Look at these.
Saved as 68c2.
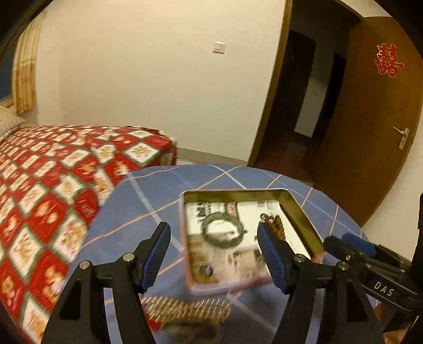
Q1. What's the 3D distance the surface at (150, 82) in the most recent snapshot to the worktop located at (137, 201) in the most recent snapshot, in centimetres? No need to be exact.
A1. About 127 cm.

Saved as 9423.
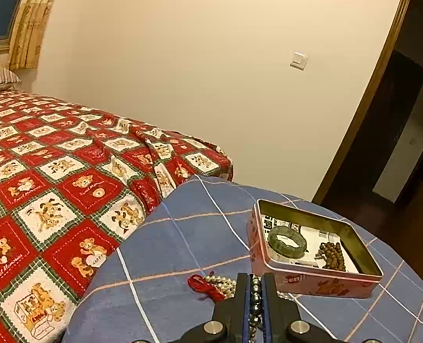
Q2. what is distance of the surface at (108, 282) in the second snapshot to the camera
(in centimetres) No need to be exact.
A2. About 21 cm.

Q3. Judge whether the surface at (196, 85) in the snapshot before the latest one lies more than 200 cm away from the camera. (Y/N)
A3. N.

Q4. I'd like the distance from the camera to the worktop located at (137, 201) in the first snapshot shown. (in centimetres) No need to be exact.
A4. About 25 cm.

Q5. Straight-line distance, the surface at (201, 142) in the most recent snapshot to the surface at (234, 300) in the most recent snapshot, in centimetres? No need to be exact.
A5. About 71 cm.

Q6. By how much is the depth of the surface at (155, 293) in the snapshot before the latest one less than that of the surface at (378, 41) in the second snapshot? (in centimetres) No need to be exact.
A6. 89 cm.

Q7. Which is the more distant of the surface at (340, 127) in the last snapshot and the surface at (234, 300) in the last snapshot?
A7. The surface at (340, 127) in the last snapshot.

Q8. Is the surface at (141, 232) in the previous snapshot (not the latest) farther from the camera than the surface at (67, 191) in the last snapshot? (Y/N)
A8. N.

